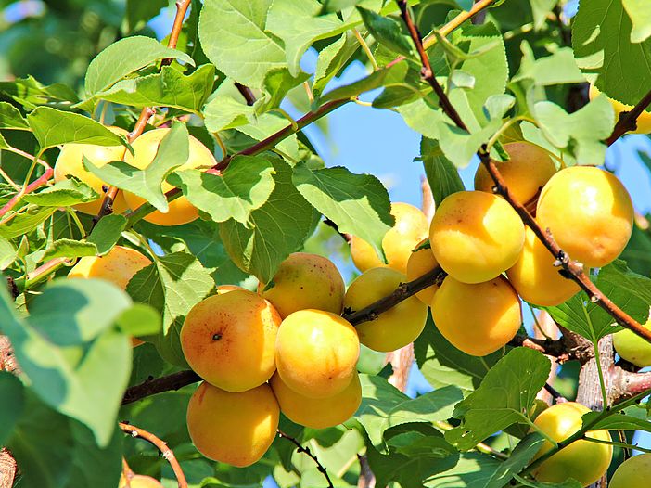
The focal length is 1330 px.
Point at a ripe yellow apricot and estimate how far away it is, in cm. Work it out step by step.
Pixel: (587, 213)
Edge pixels: (555, 173), (619, 255)
Size in pixels = sqrt((619 - 555)^2 + (255 - 173)^2) = 104 px
True size: about 4.5 cm
Depth = focal length * true size / size in pixels = 1330 * 4.5 / 104 = 57.5 cm
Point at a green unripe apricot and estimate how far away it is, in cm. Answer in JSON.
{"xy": [642, 345], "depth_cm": 85.5}
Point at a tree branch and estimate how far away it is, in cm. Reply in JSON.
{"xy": [175, 470], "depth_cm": 61.2}
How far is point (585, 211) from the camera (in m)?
0.579
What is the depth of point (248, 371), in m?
0.627
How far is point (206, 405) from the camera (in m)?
0.644
